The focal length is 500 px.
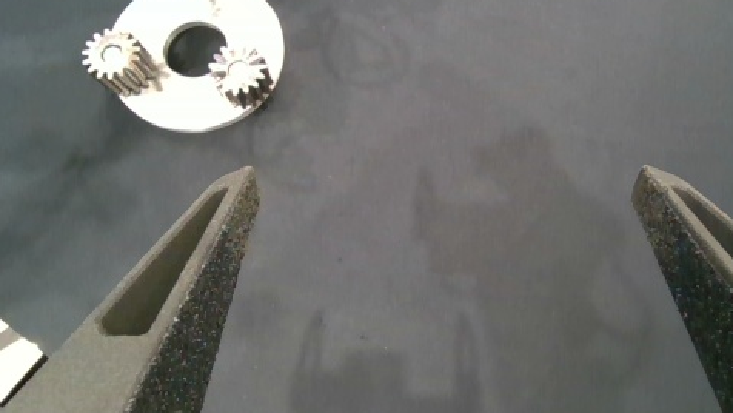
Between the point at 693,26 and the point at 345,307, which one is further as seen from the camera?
the point at 693,26

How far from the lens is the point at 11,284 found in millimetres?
374

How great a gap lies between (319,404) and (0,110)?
0.335m

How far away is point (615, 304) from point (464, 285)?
0.113 m

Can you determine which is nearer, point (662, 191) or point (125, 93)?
point (662, 191)

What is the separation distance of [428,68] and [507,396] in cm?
25.9

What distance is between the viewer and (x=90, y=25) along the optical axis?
0.423 meters

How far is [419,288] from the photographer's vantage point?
0.366m

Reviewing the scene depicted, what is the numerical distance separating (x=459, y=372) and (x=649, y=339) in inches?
5.61

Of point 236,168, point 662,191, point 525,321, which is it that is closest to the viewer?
point 662,191

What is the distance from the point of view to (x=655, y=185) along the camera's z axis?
0.371 ft

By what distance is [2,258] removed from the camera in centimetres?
37.9

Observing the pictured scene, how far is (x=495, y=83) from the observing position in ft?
1.322

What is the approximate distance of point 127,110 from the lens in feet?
1.324

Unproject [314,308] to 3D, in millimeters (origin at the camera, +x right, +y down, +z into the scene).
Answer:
(-36, 74, 364)

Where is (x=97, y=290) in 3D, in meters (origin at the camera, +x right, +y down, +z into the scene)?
(-0.192, 0.060, 0.371)

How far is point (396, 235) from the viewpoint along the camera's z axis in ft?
1.232

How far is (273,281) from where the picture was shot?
36.9 centimetres

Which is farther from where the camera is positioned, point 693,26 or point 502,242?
point 693,26

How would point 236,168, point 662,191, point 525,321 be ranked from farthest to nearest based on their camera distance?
point 236,168 > point 525,321 > point 662,191

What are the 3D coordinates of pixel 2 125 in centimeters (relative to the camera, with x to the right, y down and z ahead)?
(-28.1, -6.3, 40.4)

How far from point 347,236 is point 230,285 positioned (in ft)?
0.875

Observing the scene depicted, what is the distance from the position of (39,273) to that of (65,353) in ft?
1.162
